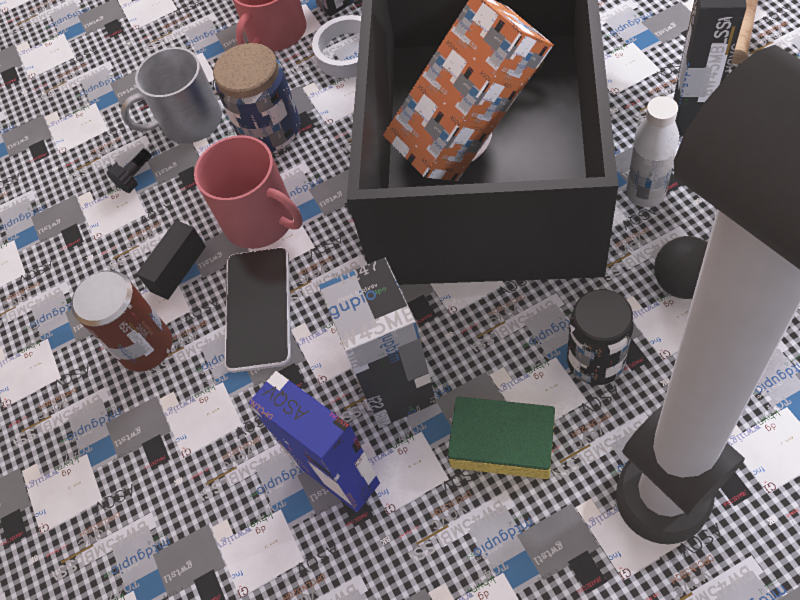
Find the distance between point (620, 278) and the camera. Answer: Judging by eye, point (620, 278) is 94.5 cm from the camera.
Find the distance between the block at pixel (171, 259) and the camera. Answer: Judging by eye, the block at pixel (171, 259) is 98.8 cm from the camera.
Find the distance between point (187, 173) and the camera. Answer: Judging by eye, point (187, 173) is 110.3 cm from the camera.
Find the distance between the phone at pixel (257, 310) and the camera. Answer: Judging by eye, the phone at pixel (257, 310) is 97.8 cm from the camera.
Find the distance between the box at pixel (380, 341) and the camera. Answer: Judging by eye, the box at pixel (380, 341) is 74.3 cm from the camera.
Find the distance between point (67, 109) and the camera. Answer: Judging by eye, point (67, 109) is 118.9 cm from the camera.
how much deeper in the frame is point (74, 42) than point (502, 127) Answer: With point (502, 127) set to zero depth, point (74, 42) sits at 18.8 cm.
